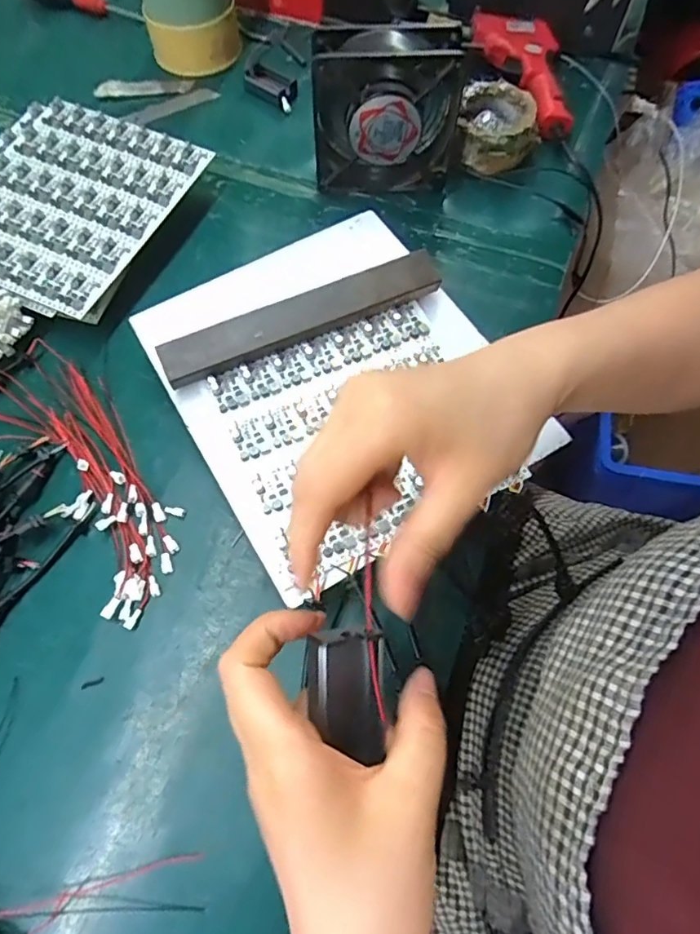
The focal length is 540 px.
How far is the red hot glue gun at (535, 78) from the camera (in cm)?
54.2
